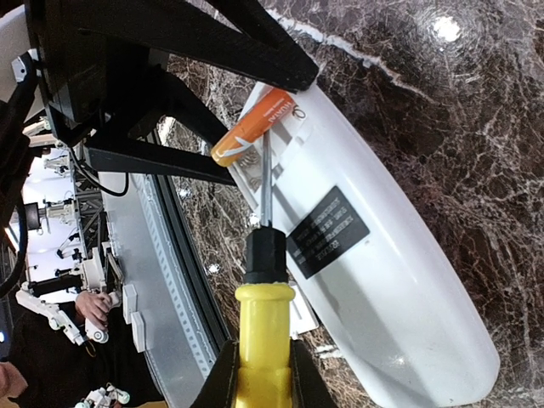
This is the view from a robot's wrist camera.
[request] Range to pixel [74, 360]? (in meters) Tell me briefly.
[reply] Maybe 0.691 m.
[request] What's the straight distance from pixel [74, 360] over to pixel [496, 337]? (in meters) Answer in a sentence.
[reply] It comes to 1.017 m.
[request] Find the distance between pixel [255, 143] and the camera. (in meters) Tell me briefly.
[reply] Estimated at 0.110 m.
[request] Looking at this photo, what's the depth of pixel [342, 190]? (in meters) Answer in a sentence.
[reply] It's about 0.080 m away.
[request] Estimate the camera's range to pixel [496, 337]. (in meters) Tell me briefly.
[reply] Maybe 0.082 m.
[request] Pixel [450, 270] from pixel [401, 391], distance? (in meters) Tell me briefly.
[reply] Somewhere around 0.044 m.
[request] Judging from the image, how far is pixel [56, 112] from pixel [342, 190]? (in meters) Tell me briefly.
[reply] 0.128 m
